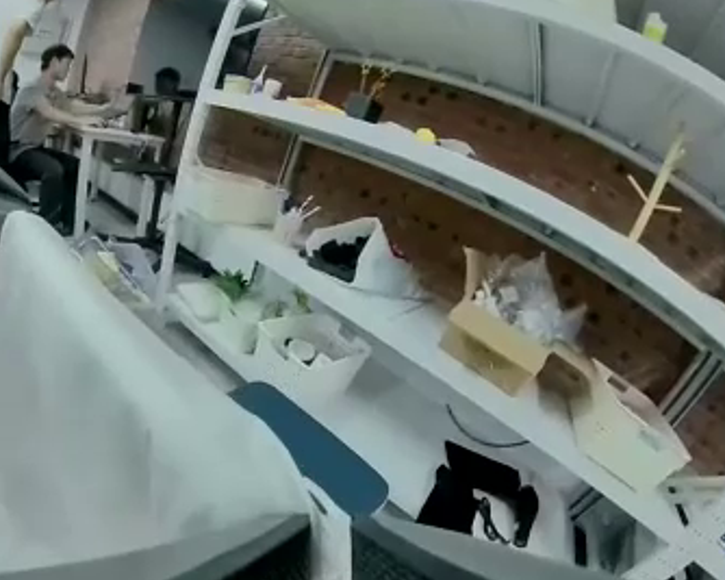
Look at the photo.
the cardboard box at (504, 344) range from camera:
646 millimeters
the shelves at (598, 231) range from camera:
588 millimeters
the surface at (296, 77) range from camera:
1631 millimeters
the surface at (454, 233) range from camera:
1361 millimeters
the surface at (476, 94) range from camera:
1254 millimeters
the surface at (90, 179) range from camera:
2607 millimeters
